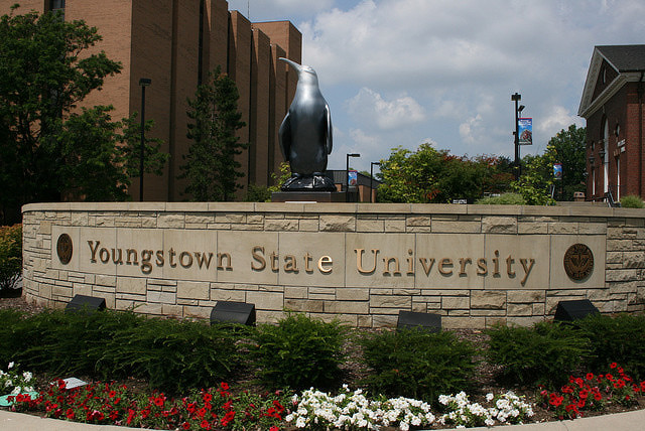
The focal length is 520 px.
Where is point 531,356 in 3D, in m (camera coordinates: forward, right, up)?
(5.49, 2.21, -1.49)

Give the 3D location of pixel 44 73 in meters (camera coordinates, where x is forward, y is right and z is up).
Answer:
(22.66, -12.10, 6.21)

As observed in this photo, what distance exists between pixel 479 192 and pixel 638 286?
89.0ft

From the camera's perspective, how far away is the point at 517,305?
794cm

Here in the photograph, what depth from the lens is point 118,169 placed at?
23.4 m

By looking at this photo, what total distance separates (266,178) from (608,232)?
42363 millimetres

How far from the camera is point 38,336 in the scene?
6.61 meters

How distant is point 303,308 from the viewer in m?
8.06

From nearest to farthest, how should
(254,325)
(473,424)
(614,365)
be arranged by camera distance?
(473,424)
(614,365)
(254,325)

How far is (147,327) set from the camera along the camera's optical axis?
6039mm

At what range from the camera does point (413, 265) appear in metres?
7.89

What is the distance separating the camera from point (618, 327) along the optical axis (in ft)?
19.7

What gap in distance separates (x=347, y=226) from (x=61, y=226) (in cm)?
578

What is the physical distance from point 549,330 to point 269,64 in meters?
46.6

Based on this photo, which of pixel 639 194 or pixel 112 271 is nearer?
pixel 112 271

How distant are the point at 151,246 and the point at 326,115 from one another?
4.48m

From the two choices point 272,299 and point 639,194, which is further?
point 639,194

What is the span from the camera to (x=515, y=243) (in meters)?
7.95

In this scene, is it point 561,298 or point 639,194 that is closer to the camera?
point 561,298

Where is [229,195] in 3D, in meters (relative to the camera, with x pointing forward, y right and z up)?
(35.78, -6.41, 1.35)

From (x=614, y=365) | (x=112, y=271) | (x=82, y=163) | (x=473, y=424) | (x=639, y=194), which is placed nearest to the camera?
(x=473, y=424)

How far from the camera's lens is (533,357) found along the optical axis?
5488 mm

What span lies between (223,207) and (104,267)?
2.70 metres
